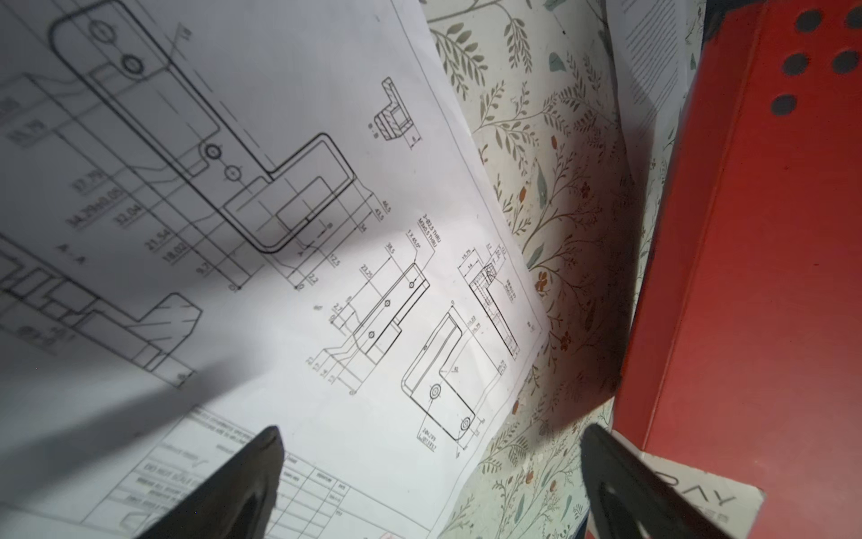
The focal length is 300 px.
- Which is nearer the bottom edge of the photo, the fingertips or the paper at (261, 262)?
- The fingertips.
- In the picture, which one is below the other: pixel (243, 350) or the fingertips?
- The fingertips.
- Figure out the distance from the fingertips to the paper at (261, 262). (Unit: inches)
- Approximately 3.2 inches.
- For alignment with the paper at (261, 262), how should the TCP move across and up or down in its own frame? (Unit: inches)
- Left: 2.4 inches and up: 1.6 inches.
